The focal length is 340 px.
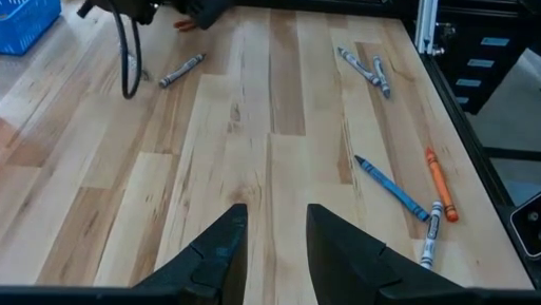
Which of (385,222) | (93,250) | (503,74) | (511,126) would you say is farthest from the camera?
(511,126)

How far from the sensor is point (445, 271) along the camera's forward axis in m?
0.29

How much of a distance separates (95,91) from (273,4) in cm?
33.6

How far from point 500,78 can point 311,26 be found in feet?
1.31

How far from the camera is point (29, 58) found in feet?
1.43

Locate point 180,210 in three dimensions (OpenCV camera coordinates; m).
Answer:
(-0.082, 0.053, 0.306)

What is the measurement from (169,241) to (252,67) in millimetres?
274

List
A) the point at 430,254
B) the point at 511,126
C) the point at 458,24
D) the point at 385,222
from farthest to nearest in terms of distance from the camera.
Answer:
the point at 511,126
the point at 458,24
the point at 385,222
the point at 430,254

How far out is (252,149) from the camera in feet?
1.20

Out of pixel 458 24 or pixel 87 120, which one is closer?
pixel 87 120

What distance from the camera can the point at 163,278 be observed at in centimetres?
6.0

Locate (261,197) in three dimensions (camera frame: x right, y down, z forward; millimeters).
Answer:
(-10, 43, 326)

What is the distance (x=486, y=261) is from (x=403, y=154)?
0.13 meters

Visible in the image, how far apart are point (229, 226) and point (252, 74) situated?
0.39m

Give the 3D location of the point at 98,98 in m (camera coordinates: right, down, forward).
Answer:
(-0.206, -0.064, 0.397)

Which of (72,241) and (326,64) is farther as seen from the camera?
(326,64)

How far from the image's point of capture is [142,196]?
1.022 ft

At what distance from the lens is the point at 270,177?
1.127 ft

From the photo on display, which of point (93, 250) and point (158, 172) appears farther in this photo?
point (158, 172)

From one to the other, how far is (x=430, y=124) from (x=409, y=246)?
0.591ft

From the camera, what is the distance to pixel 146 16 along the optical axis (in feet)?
1.36

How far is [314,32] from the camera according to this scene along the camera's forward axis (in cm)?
55.1

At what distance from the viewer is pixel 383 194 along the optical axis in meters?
0.34
